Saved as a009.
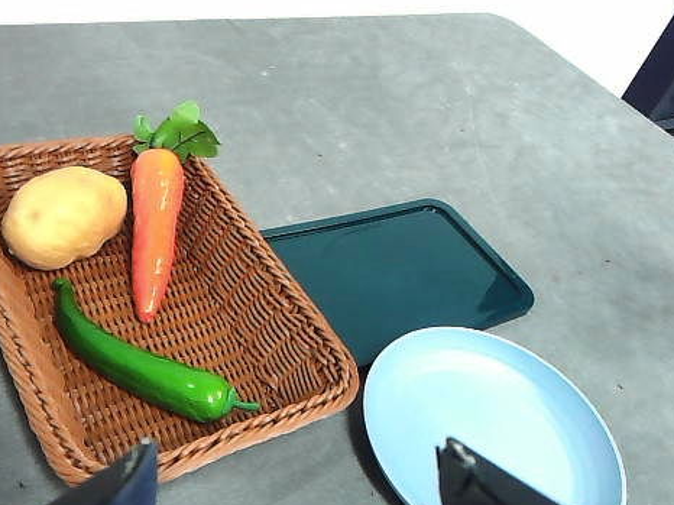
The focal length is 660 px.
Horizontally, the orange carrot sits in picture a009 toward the left.
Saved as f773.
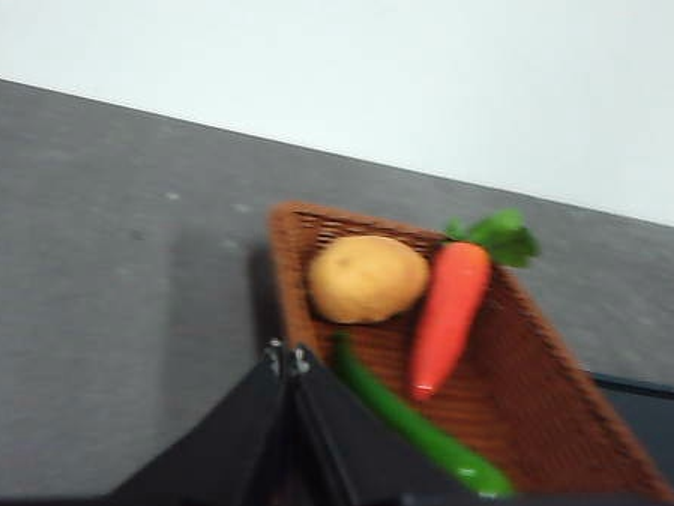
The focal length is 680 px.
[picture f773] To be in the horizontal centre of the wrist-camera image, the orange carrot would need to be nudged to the left.
